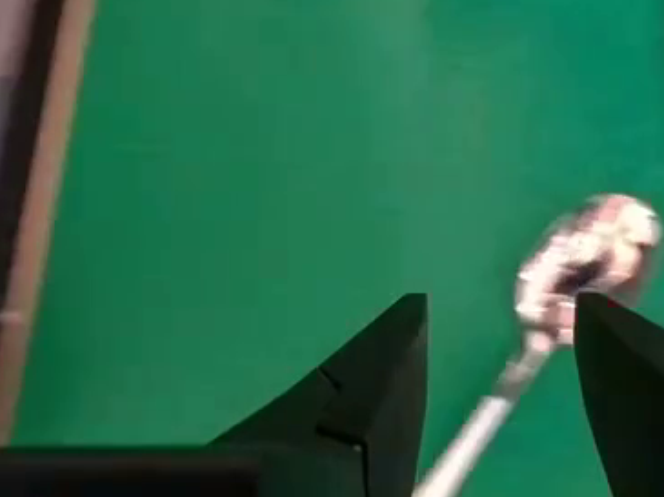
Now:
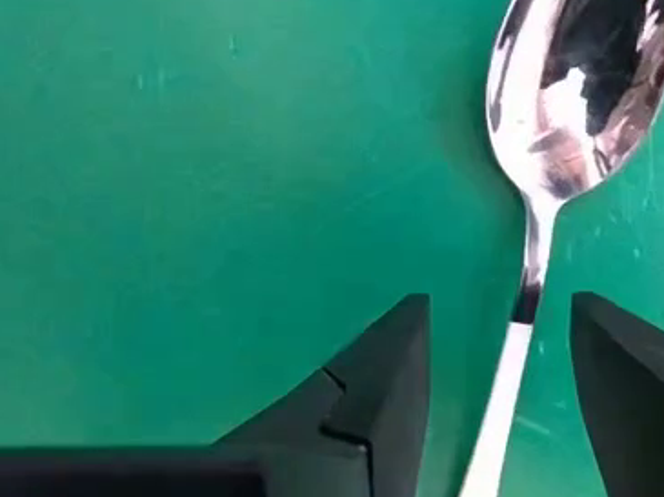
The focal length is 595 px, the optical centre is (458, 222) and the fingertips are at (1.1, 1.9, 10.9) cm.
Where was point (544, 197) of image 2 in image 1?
[538, 335]
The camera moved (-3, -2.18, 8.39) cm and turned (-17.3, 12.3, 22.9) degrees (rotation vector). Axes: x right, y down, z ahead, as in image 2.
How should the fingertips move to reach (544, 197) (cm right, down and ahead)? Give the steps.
Same point in image 1: (538, 335)
Lens distortion: small
Corrected for the turn = (538, 335) rotated by (17.3, -12.3, -22.9) degrees = (414, 143)
Parallax in x = 414 − 544 = -130 px
Pixels from centre = 414 − 458 = -44 px
Depth = (focal length × move right − pixels from centre × move ahead) / parallax = (595 × (-3) − (-44) × 8.39) / (-130) = (-1785 − (-369.16)) / (-130) = -1415.84 / (-130) = 10.9 cm
Right of the camera = (x − centre x) × depth / focal length = (544 − 458) × 10.9 / 595 = 1.6 cm
Down from the camera = (y − centre y) × depth / focal length = (197 − 222) × 10.9 / 595 = -0.5 cm
Offset = (right, down, depth) − fingertips = (1.6, -0.5, 10.9) − (1.1, 1.9, 10.9) = (0.5, -2.4, 0.0) cm
Between the fingers? no
